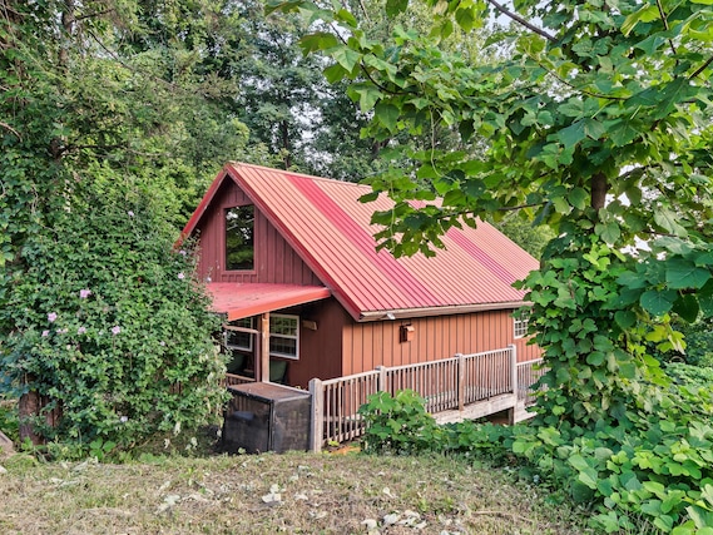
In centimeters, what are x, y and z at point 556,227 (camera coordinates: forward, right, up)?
(389, 163, 33)

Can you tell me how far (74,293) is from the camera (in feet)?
16.3

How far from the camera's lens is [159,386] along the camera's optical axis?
520cm

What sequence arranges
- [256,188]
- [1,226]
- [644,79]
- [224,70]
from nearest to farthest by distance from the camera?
1. [644,79]
2. [1,226]
3. [256,188]
4. [224,70]

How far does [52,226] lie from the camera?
5.39 meters

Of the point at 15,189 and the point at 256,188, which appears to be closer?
the point at 15,189

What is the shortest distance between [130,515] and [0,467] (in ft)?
6.91

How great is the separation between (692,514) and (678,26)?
2.03m

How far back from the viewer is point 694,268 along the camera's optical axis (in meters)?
2.22

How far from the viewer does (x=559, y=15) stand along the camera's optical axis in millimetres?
3400

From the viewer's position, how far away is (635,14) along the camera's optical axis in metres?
2.30

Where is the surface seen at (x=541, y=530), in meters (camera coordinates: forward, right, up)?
(2.37, 0.92, -1.30)

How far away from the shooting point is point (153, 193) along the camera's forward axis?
20.2 feet

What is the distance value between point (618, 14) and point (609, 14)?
171 millimetres

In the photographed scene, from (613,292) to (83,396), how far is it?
4.72 metres

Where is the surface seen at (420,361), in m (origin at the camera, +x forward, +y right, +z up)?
(10.03, 1.34, -1.97)

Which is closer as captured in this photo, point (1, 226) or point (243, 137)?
point (1, 226)

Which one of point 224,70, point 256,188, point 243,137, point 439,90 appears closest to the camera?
point 439,90

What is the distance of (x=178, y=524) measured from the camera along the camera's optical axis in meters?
2.66

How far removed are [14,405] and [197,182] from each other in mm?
12229

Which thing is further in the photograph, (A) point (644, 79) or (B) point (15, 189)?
(B) point (15, 189)

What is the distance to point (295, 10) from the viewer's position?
2.19 metres

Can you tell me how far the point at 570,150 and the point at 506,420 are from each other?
9.44 metres
